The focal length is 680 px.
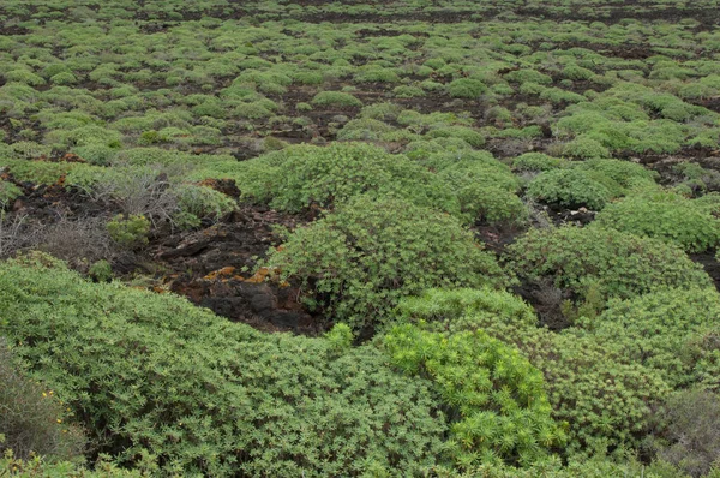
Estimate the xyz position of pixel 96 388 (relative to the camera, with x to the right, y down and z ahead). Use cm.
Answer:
(-201, 114, 521)

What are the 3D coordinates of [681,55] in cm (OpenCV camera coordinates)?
(1711, -975, 3638)

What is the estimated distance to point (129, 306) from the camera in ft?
20.1

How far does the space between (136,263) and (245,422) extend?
435cm

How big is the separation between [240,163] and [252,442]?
37.2 ft

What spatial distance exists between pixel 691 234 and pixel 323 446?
8042 millimetres

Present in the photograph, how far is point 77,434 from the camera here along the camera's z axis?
4.60 m

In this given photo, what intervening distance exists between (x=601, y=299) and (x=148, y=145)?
14.1 metres

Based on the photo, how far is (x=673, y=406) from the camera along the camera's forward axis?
243 inches

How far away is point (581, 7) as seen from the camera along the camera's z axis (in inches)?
2089

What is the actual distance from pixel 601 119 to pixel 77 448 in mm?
20472

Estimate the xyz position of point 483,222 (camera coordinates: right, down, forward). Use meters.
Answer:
(2.07, -0.27, 11.51)

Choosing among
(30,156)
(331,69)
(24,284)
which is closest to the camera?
(24,284)

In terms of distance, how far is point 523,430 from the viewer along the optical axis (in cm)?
565

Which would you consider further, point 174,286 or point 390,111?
point 390,111

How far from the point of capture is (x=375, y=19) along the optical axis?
1866 inches

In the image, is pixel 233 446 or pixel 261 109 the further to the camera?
pixel 261 109

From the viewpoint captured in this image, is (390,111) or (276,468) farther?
(390,111)

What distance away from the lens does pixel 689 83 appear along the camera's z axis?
29.6 meters

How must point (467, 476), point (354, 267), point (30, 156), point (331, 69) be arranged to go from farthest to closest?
1. point (331, 69)
2. point (30, 156)
3. point (354, 267)
4. point (467, 476)

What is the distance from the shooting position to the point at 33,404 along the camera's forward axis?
4461 millimetres

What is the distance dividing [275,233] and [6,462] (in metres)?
6.30

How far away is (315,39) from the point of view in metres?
39.2
